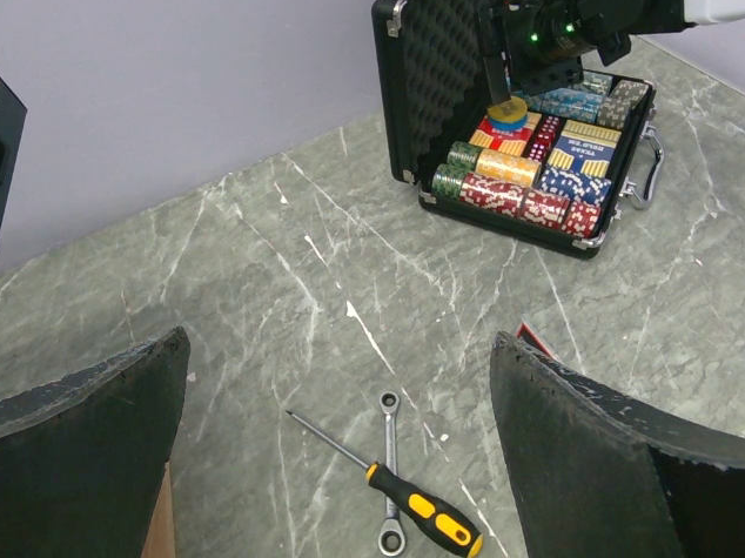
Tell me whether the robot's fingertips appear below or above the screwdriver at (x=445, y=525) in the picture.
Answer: Above.
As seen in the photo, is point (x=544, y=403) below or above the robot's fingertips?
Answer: Below.
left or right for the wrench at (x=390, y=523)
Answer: right
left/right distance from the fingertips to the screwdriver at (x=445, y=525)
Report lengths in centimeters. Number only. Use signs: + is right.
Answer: 7.2
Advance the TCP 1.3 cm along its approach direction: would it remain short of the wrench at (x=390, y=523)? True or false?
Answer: True.
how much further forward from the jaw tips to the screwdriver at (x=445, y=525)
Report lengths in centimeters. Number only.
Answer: 1.7
